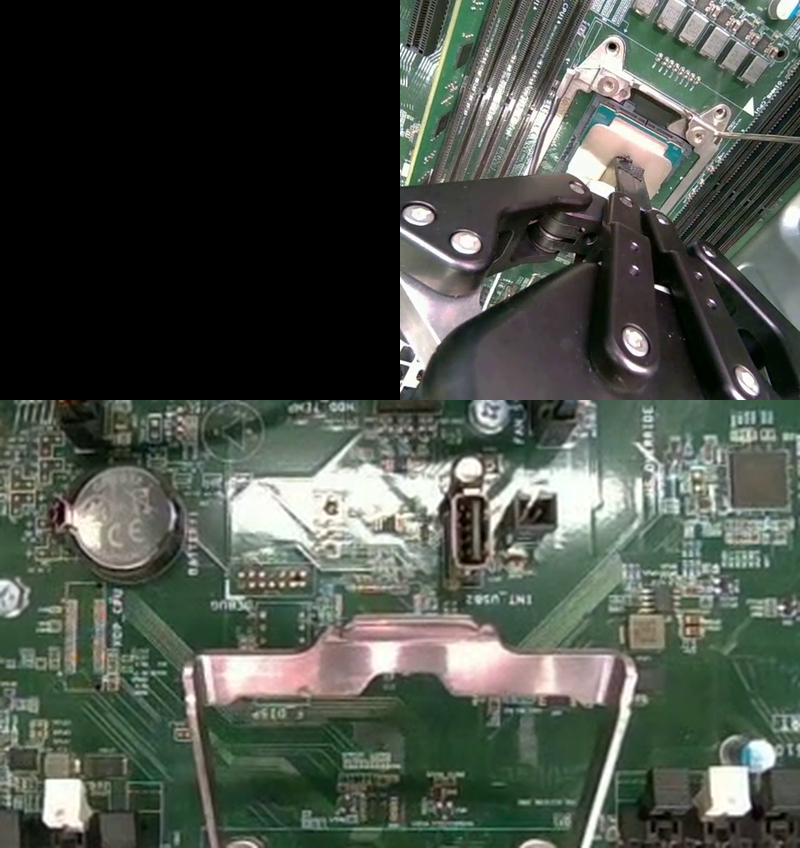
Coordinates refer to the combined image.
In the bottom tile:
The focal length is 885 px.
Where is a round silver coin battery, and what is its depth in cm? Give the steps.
Position in the image: (127, 520)
Edge pixels: (87, 477), (166, 567)
Size in the image = √((166 - 87)² + (567 - 477)²) = 120 px
Physical size ≈ 2.3 cm
Distance = focal length × physical size / size in the image = 885 × 2.3 / 120 = 17.0 cm
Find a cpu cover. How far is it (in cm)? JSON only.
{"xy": [410, 647], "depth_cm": 11.5}
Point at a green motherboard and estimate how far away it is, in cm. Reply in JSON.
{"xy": [679, 591], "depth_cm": 16.9}
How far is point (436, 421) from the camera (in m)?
0.172
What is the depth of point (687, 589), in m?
0.169
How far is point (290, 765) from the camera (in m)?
0.170
